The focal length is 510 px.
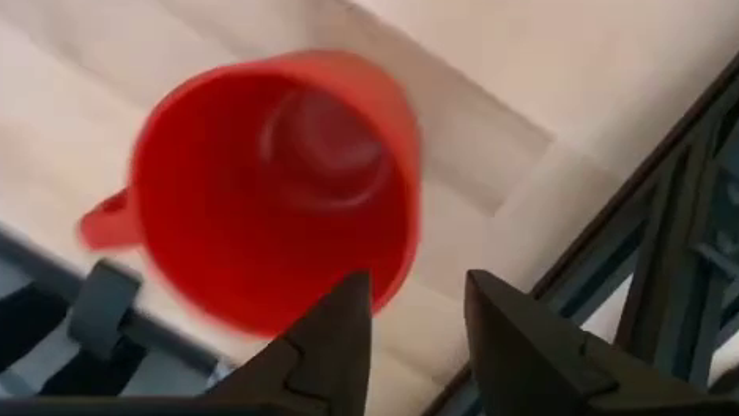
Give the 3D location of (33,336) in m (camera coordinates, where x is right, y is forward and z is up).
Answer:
(-0.190, 0.292, -0.073)

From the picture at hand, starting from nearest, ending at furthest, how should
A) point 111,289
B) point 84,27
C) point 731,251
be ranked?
1. point 731,251
2. point 84,27
3. point 111,289

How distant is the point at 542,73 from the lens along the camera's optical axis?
212mm

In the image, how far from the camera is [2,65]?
9.42 inches

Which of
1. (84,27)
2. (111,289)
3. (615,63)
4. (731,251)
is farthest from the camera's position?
(111,289)

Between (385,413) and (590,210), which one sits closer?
(590,210)

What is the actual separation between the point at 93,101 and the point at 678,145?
0.26 meters

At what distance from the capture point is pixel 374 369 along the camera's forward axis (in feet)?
0.91

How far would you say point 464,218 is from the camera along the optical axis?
24.0cm

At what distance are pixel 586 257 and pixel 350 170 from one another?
0.366ft

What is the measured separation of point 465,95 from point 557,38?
43 millimetres

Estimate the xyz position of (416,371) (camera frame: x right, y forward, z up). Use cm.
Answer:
(2.5, 27.5, -8.7)

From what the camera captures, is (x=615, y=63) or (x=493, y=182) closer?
(x=615, y=63)

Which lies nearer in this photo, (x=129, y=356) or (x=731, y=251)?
(x=731, y=251)

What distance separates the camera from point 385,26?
0.21 meters

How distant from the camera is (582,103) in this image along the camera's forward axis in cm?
21.4

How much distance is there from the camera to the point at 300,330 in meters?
0.08

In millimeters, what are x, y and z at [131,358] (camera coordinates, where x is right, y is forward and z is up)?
(-135, 293, -86)

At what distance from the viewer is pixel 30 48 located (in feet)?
0.77

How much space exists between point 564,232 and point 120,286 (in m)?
0.23

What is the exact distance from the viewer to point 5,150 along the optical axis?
256 millimetres

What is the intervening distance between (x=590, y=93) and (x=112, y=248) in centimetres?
19.4

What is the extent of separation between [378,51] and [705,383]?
16.8 cm
